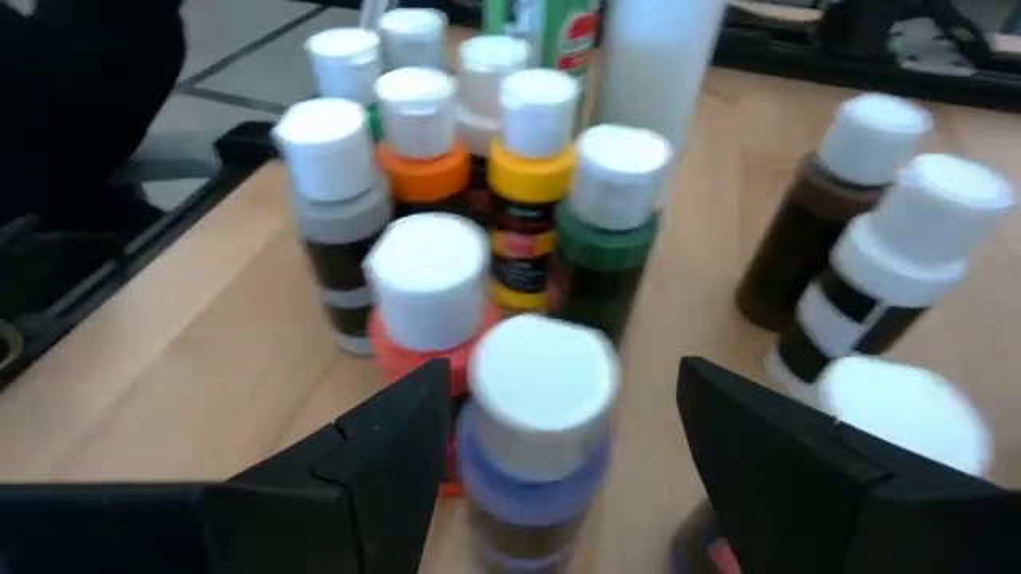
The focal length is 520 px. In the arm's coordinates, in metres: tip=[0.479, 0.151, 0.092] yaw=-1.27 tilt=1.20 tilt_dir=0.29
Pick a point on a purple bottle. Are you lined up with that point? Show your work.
Purple bottle: pixel (544, 372)
Going straight down, the gripper lands at: (563, 379)
Offset right in the image ≈ -0.006 m
Offset up in the image ≈ -0.008 m
Image right, in the arm's axes = (cos(yaw), sin(yaw)) = (cos(-1.27), sin(-1.27)) = (0.296, -0.955)
Image up, in the arm's axes = (-sin(yaw), cos(yaw)) = (0.955, 0.296)
Move = offset right · image right + offset up · image up = -0.006 · (0.296, -0.955) + (-0.008) · (0.955, 0.296) = (-0.009, 0.003) m
Target = tip + move = (0.479, 0.151) + (-0.009, 0.003) = (0.470, 0.154) m
Length of the move = √((-0.009)² + 0.003²) = 0.009 m
Lined up (within 0.02 m)? 0.009 < 0.02, so yes
